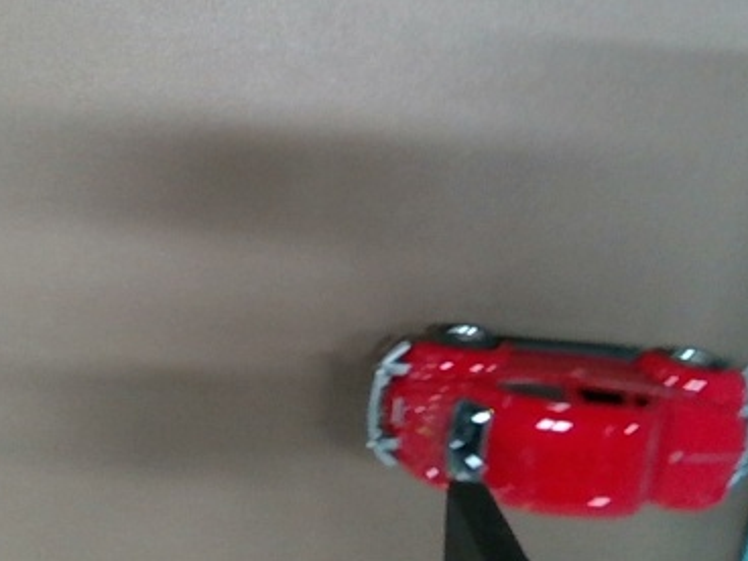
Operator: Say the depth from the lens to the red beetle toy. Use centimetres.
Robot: approximately 21.4 cm
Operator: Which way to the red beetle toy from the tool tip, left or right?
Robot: right
